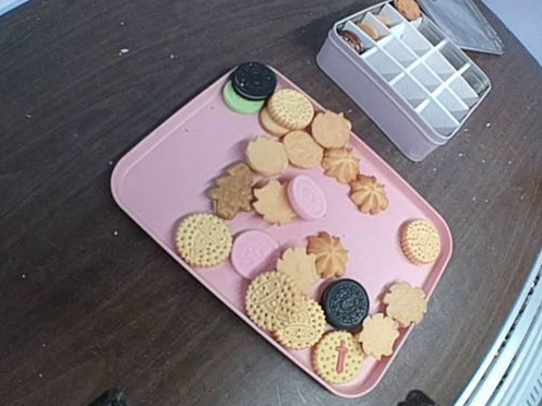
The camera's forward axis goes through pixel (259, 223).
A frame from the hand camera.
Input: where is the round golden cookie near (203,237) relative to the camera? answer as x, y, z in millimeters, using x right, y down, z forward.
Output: [-48, 11, 305]
